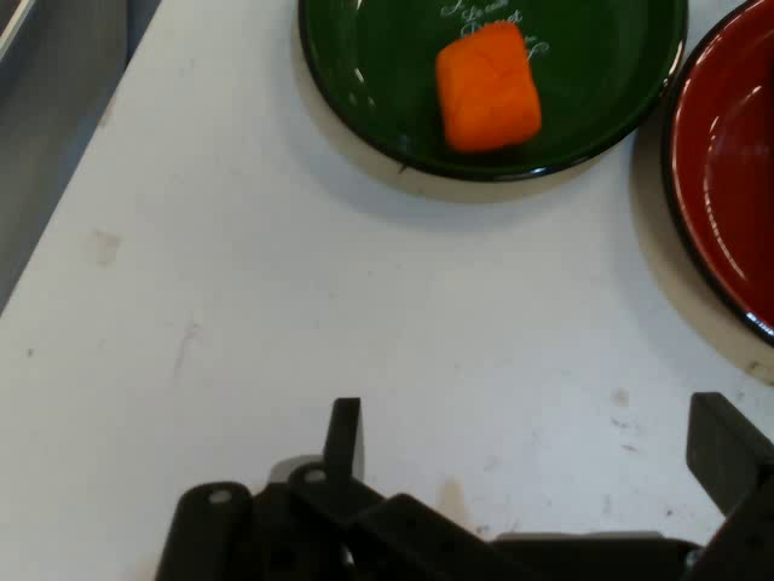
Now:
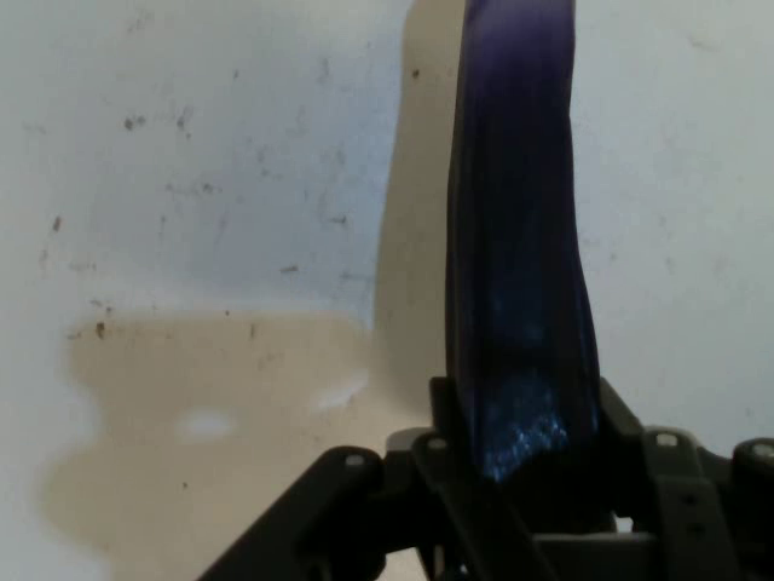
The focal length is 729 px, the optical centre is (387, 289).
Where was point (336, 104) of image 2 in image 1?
[617, 528]
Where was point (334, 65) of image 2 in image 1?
[616, 502]
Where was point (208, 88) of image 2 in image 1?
[532, 510]
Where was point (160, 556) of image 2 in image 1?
out of view
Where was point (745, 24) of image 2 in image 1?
out of view
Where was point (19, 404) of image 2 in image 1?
out of view
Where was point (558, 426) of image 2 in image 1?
out of view
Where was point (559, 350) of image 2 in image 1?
out of view
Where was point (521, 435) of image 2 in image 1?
out of view
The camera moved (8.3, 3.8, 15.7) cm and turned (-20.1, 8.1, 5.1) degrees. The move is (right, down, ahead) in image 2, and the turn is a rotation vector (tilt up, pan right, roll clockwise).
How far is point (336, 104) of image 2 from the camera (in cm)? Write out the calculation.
In image 1: (617, 528)
Lens distortion: small
With the camera's turn undone = (617, 528) rotated by (20.1, -8.1, -5.1) degrees = (507, 246)
Shift in x = 507 − 336 = 171 px
Pixels from centre = 507 − 387 = 120 px
Depth = (focal length × move right − pixels from centre × move ahead) ÷ shift = (729 × 8.3 − 120 × 15.7) ÷ 171 = (6050.7 − 1884) ÷ 171 = 4166.7 ÷ 171 = 24.4 cm
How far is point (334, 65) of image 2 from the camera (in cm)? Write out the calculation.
In image 1: (616, 502)
Lens distortion: small
With the camera's turn undone = (616, 502) rotated by (20.1, -8.1, -5.1) degrees = (506, 223)
Shift in x = 506 − 334 = 172 px
Pixels from centre = 506 − 387 = 119 px
Depth = (focal length × move right − pixels from centre × move ahead) ÷ shift = (729 × 8.3 − 119 × 15.7) ÷ 172 = (6050.7 − 1868.3) ÷ 172 = 4182.4 ÷ 172 = 24.3 cm
